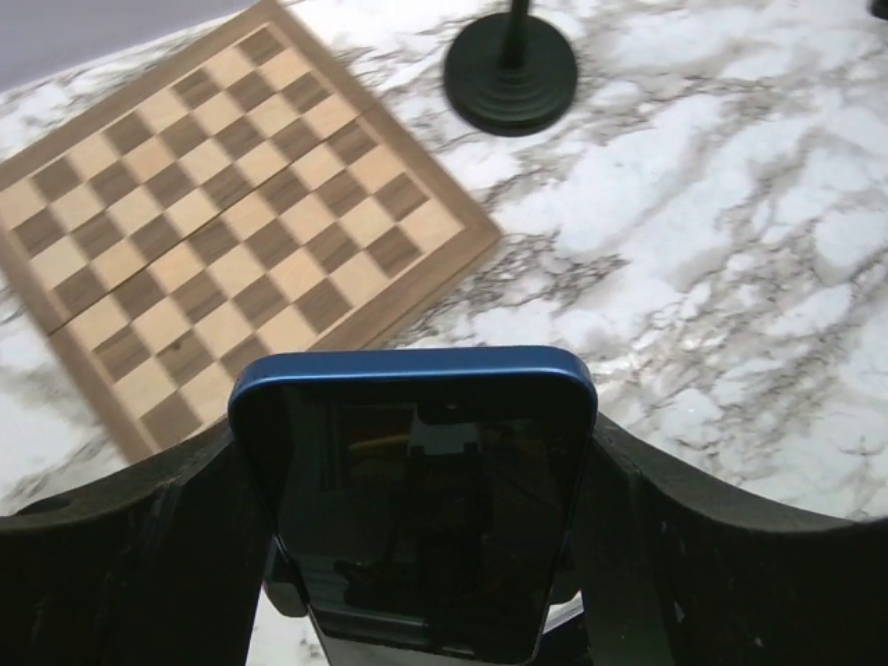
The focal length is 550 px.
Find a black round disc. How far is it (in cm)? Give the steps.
Location: (507, 103)
Opposite edges: (444, 74), (577, 74)
Apparent span = 577 - 444 = 133 px
Actual span ≈ 10.7 cm
Distance from the camera = focal length × actual span / apparent span = 550 × 10.7 / 133 = 44.2 cm
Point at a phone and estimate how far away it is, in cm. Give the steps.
Location: (418, 471)
Opposite edges: (267, 505), (572, 505)
Apparent span = 572 - 267 = 305 px
Actual span ≈ 7.1 cm
Distance from the camera = focal length × actual span / apparent span = 550 × 7.1 / 305 = 12.8 cm
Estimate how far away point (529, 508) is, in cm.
12.6
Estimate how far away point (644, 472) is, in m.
0.091
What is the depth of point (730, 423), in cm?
36.9
